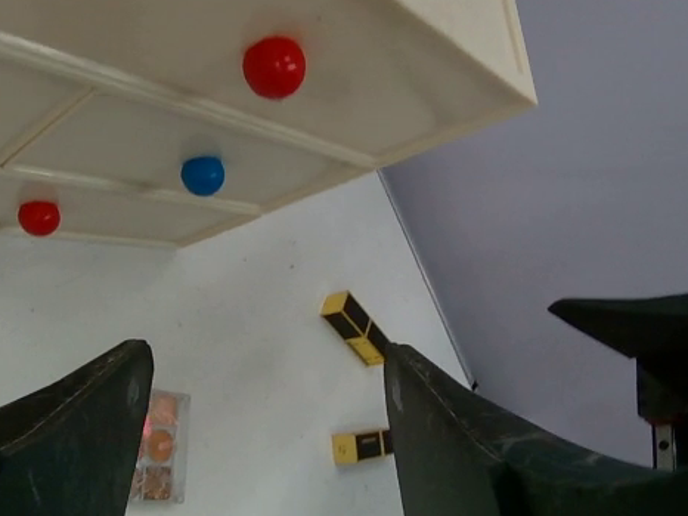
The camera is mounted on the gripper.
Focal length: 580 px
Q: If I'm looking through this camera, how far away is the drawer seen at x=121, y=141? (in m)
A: approximately 0.222 metres
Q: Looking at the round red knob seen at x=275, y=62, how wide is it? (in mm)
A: approximately 19 millimetres
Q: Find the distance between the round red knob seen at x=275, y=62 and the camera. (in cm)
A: approximately 16.8 centimetres
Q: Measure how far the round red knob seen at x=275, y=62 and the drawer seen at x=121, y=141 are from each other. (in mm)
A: approximately 81 millimetres
